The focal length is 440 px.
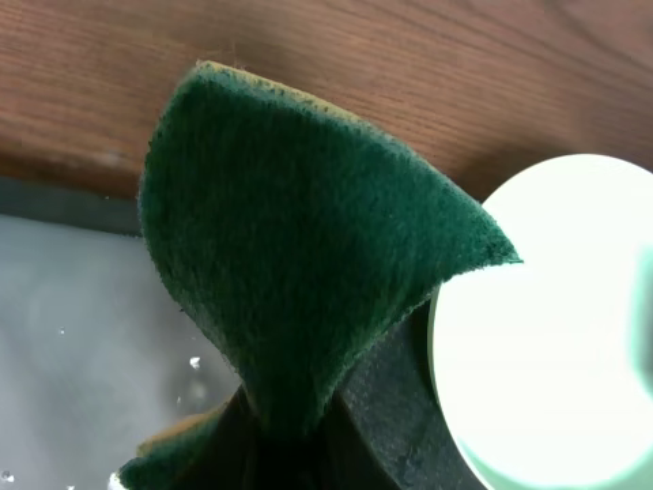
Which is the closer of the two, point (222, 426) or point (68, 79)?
point (222, 426)

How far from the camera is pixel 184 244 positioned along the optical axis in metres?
0.078

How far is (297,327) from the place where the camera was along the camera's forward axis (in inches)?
3.00

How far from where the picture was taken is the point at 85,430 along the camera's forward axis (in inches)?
7.26

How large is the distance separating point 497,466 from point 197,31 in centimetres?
28.2

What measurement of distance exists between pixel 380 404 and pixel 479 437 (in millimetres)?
56

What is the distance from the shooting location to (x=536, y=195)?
0.864 ft

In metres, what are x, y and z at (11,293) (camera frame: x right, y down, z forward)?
(-0.142, 0.022, 0.186)

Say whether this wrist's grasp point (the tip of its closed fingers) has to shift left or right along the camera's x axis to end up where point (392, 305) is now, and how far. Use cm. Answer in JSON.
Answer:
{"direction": "right", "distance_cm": 2.1}

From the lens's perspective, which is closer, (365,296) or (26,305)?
(365,296)

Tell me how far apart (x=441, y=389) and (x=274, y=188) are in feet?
0.611

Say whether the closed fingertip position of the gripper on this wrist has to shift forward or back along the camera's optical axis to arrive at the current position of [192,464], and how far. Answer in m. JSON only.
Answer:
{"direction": "back", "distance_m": 0.036}

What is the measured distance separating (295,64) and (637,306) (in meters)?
0.250

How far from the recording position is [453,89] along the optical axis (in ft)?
0.925

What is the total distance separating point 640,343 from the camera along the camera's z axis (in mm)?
277

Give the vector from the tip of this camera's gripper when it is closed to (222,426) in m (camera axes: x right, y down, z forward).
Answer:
(-0.007, -0.005, -0.026)

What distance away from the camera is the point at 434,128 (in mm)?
272

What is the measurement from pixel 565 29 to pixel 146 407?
0.355 m

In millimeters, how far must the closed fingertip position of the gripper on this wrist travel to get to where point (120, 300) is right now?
136

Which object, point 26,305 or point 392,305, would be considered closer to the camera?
point 392,305

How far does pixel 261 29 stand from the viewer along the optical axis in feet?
0.825

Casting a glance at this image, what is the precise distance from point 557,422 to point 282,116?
9.71 inches

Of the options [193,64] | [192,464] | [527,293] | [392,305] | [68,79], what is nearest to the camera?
[192,464]

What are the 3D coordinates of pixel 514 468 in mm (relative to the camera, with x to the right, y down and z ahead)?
(97, 116, 237)

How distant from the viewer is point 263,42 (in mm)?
250

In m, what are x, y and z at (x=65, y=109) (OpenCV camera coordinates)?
(-0.131, -0.068, 0.210)

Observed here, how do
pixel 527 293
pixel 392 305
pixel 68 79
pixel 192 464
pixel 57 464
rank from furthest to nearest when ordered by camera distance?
pixel 527 293, pixel 68 79, pixel 57 464, pixel 392 305, pixel 192 464
